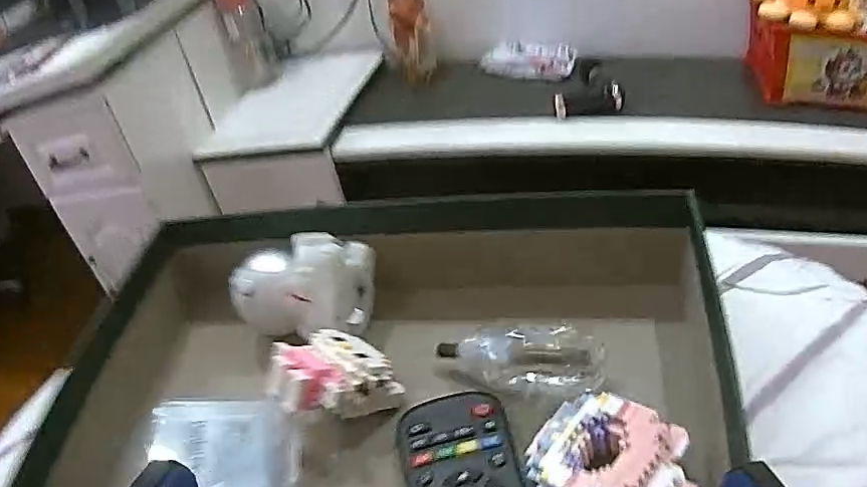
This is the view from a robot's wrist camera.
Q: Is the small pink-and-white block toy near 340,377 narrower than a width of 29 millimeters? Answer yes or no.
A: no
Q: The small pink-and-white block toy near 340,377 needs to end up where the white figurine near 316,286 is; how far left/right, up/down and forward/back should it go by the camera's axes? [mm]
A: left by 15 millimeters, then up by 37 millimeters, then forward by 28 millimeters
